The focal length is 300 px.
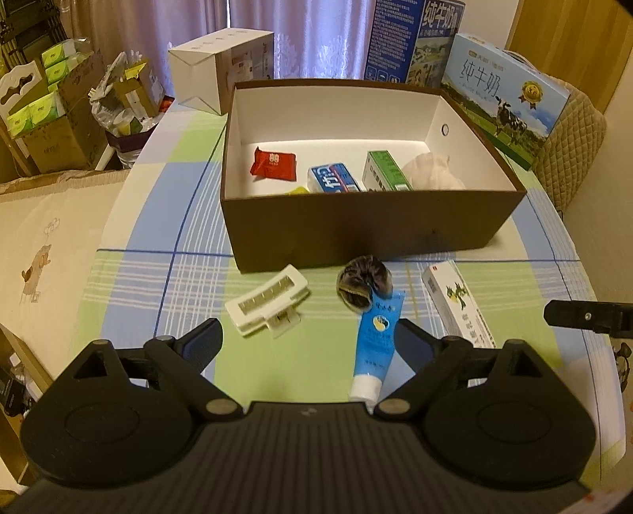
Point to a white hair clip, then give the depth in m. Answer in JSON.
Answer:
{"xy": [269, 300], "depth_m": 0.291}

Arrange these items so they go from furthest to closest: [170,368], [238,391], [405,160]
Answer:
[405,160]
[238,391]
[170,368]

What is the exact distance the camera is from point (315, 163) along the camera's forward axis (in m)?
0.446

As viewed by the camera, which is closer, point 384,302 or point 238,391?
point 238,391

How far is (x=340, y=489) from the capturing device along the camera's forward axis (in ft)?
0.124

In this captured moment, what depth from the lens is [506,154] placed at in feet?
1.723

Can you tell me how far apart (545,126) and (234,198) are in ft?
1.979

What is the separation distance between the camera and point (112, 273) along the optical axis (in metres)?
0.318

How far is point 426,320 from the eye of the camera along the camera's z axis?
0.315 meters

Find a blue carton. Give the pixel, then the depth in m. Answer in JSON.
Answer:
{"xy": [334, 178], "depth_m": 0.381}

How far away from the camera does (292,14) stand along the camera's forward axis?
3.477 ft

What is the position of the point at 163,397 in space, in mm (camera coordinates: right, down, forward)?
(-35, 35, 58)

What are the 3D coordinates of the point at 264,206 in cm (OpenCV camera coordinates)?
(-3.8, -3.9, 24.7)

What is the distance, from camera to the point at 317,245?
0.309 metres

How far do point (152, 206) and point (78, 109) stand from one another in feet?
2.691

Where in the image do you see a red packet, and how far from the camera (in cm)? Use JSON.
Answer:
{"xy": [273, 162], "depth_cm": 40.6}

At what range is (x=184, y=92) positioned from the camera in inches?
19.94

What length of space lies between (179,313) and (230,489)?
0.969 feet

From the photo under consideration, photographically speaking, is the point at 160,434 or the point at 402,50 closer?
the point at 160,434

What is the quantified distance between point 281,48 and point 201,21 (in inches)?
17.29

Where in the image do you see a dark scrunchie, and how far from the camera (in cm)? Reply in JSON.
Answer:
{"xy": [362, 283], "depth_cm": 29.5}

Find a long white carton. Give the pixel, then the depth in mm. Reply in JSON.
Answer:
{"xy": [459, 304], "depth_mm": 299}

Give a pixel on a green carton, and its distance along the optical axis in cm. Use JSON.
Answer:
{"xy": [385, 169], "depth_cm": 36.4}
